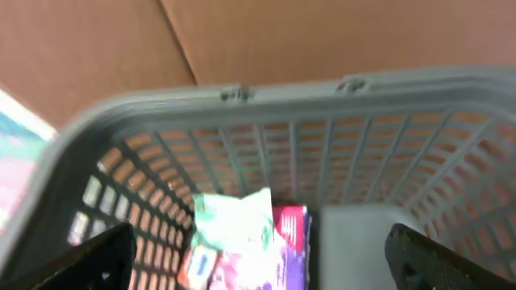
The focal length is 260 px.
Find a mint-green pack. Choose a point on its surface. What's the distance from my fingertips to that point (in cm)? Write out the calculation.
Where the fingertips would meet: pixel (257, 238), depth ≈ 9.5 cm
Mint-green pack: pixel (234, 220), depth ≈ 34.8 cm
Forward = object depth - fingertip depth = 34.8 - 9.5 = 25.3 cm
Right of the fingertips ≈ -3.3 cm
Down from the fingertips ≈ 6.6 cm
Total distance = √(forward² + right² + down²) = √(25.3² + (-3.3)² + 6.6²) = 26.4 cm
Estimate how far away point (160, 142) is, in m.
0.27
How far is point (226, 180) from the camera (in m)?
0.34
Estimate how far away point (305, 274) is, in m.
0.33
